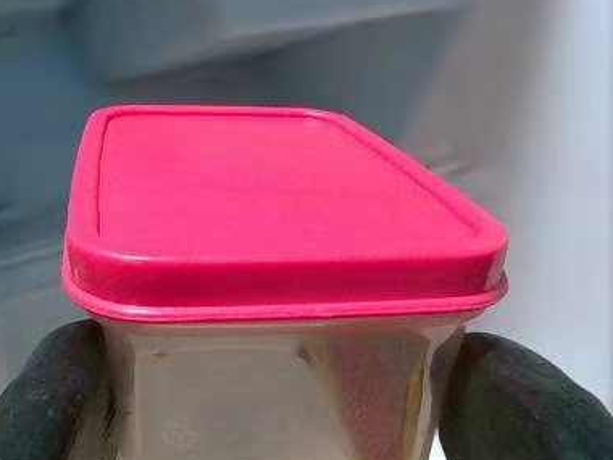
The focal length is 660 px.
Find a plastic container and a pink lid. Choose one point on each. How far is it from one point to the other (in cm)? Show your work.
Plastic container: pixel (284, 278), depth ≈ 8.0 cm
Pink lid: pixel (213, 213), depth ≈ 9.3 cm
Offset in the image plane ≈ 1.3 cm
Depth offset = 9.3 - 8.0 = 1.3 cm
Straight-line distance = √(offset in the image plane² + depth offset²) = √(1.3² + 1.3²) = 1.8 cm
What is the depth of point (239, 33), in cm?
35.7
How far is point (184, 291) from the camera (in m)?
0.079
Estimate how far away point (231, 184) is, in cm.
10.7
